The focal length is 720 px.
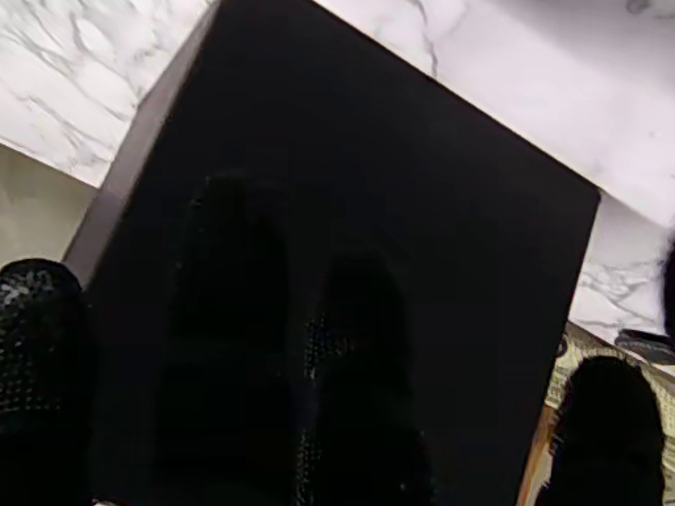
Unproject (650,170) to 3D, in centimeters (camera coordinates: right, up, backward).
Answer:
(10.0, 2.6, -22.6)

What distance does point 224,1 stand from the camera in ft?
0.641

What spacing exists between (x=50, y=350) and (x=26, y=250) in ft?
1.693

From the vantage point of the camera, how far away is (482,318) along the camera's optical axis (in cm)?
21.5

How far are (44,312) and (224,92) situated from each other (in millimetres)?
102

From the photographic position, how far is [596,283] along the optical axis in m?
0.335

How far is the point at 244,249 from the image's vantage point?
4.23 inches

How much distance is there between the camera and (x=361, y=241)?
0.201 meters

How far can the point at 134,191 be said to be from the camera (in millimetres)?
181

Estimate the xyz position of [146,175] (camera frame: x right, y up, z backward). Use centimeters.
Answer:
(-4.8, 2.0, -18.2)

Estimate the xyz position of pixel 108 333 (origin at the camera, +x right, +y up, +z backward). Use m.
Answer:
(-0.054, -0.019, -0.174)

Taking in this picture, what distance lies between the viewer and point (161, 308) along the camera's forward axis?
0.580 feet

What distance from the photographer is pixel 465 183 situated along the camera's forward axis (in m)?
0.218

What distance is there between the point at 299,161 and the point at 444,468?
95 millimetres

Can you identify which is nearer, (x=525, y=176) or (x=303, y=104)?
(x=303, y=104)

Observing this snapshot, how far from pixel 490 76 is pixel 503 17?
27 millimetres

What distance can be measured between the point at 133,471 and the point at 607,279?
0.233 meters

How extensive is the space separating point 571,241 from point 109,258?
0.145 metres

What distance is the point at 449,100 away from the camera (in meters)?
0.220
